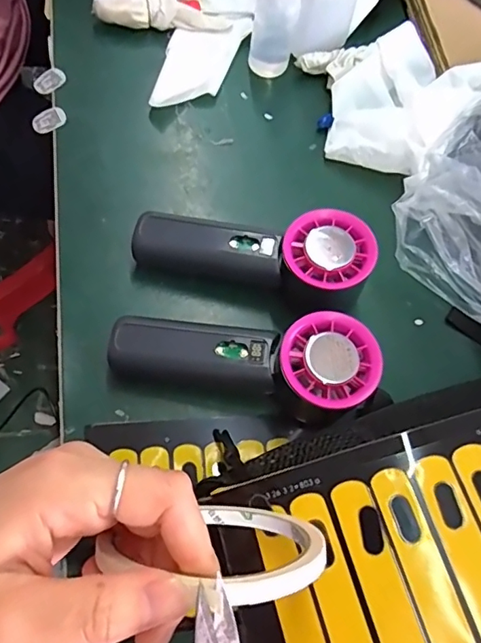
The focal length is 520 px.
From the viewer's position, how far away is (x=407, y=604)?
0.740 ft

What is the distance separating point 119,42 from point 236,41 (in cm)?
10.3

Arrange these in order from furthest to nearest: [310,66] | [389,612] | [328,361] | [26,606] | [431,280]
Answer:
[310,66], [431,280], [328,361], [389,612], [26,606]

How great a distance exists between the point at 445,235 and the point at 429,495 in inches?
6.88

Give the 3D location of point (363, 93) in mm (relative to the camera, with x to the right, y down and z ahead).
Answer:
(100, -186, 421)

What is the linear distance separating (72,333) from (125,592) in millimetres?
214

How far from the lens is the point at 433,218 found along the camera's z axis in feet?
1.08

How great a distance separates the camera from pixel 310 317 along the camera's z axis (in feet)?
1.00

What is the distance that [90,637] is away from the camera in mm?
149

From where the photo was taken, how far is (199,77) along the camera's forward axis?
0.43 m

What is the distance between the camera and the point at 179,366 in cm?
31.2

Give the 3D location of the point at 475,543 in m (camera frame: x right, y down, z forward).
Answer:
(0.101, 0.096, 0.232)

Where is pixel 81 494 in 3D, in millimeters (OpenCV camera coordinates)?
(-50, 54, 160)

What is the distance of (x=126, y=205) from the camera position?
383 millimetres

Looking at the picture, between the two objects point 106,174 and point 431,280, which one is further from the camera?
point 106,174

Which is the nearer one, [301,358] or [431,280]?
[301,358]

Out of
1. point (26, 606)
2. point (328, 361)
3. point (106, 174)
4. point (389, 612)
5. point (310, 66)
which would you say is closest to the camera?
point (26, 606)

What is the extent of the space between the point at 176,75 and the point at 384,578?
0.39 metres

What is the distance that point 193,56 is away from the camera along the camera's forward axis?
1.430 feet

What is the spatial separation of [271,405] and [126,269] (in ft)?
0.46

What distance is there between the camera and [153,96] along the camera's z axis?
411 mm

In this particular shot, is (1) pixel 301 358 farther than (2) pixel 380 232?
No

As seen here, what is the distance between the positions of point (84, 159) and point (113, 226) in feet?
0.21
